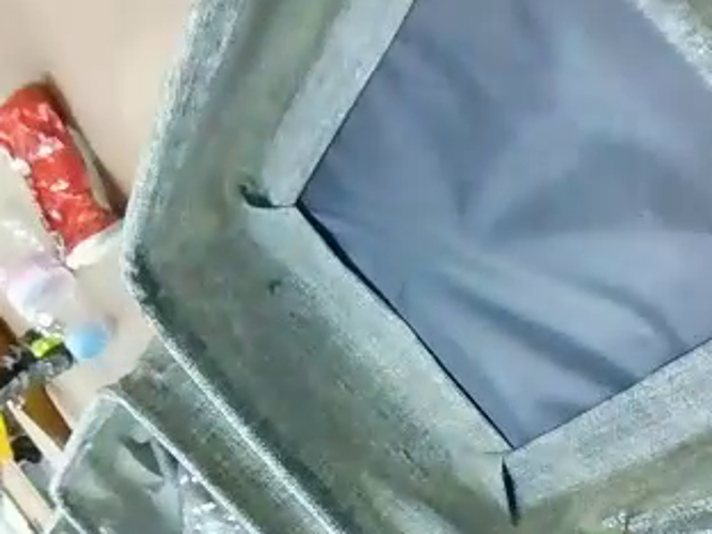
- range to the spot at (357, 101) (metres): 0.332
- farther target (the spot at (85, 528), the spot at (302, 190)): spot at (85, 528)
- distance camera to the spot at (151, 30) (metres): 0.425
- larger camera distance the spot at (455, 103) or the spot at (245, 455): spot at (245, 455)
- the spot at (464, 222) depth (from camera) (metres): 0.329
